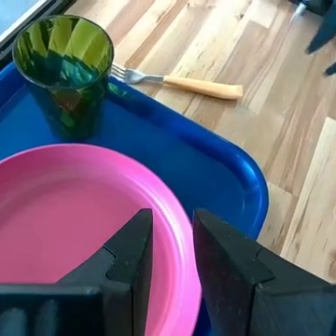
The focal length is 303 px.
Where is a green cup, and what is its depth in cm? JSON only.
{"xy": [64, 64], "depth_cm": 33.6}
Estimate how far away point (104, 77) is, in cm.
28.2
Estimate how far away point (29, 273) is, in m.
0.29
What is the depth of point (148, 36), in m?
0.45
